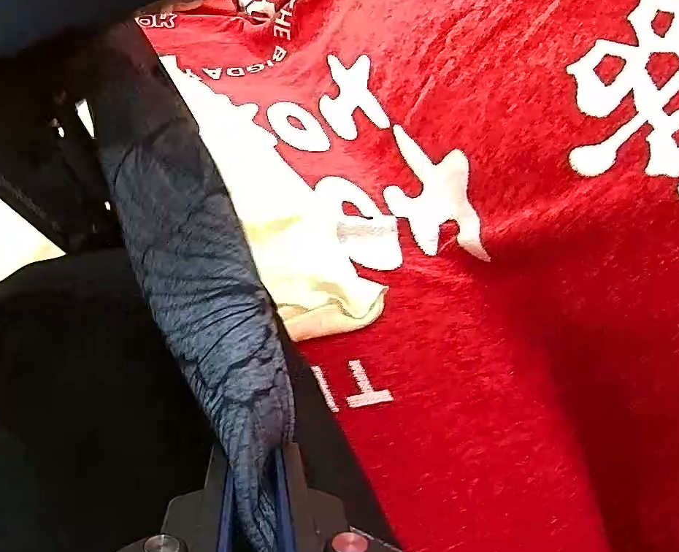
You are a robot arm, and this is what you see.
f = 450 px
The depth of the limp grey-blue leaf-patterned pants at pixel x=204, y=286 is 11.5 centimeters.
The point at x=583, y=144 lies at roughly 24.7 centimeters from the camera.
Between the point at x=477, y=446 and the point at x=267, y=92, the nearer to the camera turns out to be the point at x=477, y=446.
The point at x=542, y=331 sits 27.5 centimeters from the camera.
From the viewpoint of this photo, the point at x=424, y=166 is 37.3 centimeters away.
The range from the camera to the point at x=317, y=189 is 38.1 centimeters.
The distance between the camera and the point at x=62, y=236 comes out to 12.5 centimeters.
